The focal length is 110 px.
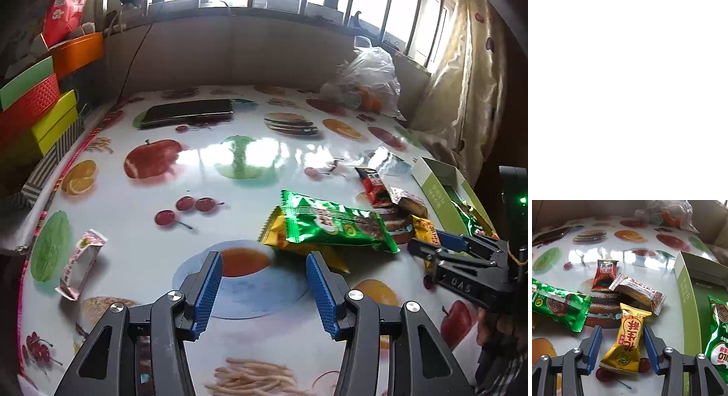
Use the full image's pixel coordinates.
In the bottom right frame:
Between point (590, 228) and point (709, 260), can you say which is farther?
point (590, 228)

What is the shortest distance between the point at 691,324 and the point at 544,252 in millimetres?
357

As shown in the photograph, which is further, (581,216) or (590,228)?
(581,216)

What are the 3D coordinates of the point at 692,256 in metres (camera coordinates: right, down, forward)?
(0.115, -0.075, 0.172)

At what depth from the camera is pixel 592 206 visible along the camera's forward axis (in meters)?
0.361

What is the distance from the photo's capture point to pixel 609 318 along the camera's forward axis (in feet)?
0.447

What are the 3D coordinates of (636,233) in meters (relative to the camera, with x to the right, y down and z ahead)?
(0.021, -0.181, 0.277)

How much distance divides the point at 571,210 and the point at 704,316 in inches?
24.42

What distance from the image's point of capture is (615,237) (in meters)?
0.257

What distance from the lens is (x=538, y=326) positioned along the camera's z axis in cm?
11.7

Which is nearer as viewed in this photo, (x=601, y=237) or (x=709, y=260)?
(x=709, y=260)

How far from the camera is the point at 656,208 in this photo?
294 mm

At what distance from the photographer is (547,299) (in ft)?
0.397

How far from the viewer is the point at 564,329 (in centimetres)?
12.1

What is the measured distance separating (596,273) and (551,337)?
11.4 centimetres

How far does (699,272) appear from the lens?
188mm

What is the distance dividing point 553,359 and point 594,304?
0.094 metres
